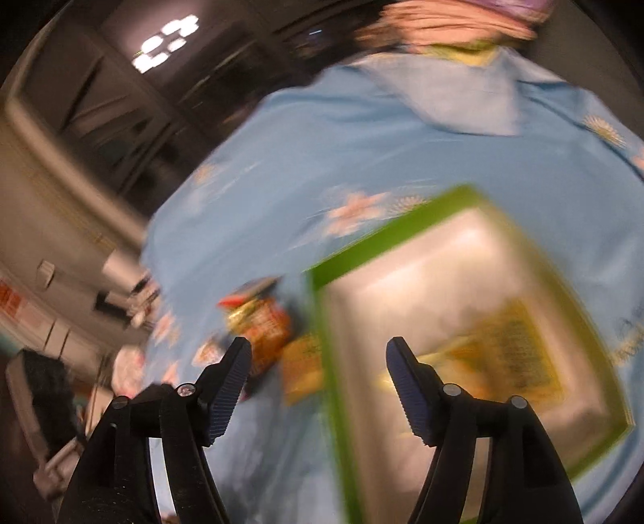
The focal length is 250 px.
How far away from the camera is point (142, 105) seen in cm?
76.7

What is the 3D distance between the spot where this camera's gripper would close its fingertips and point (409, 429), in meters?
0.134

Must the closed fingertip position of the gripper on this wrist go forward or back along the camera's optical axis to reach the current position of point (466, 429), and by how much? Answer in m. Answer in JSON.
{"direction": "back", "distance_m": 0.077}

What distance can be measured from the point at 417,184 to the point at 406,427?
0.327 metres

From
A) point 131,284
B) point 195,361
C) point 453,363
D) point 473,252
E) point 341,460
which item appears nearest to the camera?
point 341,460

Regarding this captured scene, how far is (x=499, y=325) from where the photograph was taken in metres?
0.170

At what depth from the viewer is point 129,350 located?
775mm

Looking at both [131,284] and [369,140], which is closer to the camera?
[369,140]

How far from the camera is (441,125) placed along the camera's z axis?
1.226ft

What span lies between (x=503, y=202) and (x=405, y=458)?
31.0cm

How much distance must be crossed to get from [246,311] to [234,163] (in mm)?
412

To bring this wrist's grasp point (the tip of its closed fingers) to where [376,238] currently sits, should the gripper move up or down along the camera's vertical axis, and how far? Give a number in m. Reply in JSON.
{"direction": "up", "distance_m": 0.074}

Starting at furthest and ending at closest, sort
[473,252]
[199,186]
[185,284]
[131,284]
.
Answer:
[131,284]
[185,284]
[199,186]
[473,252]

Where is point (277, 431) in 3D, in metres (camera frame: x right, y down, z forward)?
(-0.051, 0.185, 0.252)

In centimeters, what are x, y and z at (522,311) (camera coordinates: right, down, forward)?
(17.4, 3.1, 16.0)

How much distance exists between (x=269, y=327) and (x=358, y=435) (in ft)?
0.568

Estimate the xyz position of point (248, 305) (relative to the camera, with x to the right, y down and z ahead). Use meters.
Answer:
(-0.104, 0.043, 0.351)

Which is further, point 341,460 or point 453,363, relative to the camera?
point 453,363

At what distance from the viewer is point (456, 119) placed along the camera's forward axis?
333 millimetres

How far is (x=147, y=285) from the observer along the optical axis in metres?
0.793

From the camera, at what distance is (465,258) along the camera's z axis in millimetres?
239

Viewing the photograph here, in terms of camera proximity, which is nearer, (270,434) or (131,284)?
(270,434)

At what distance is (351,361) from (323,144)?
464 mm

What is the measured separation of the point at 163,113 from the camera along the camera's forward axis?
32.88 inches

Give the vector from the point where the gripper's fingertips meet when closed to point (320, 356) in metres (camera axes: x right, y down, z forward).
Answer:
(0.000, 0.031, 0.070)

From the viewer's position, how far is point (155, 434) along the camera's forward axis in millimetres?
57

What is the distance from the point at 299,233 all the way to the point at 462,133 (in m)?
0.371
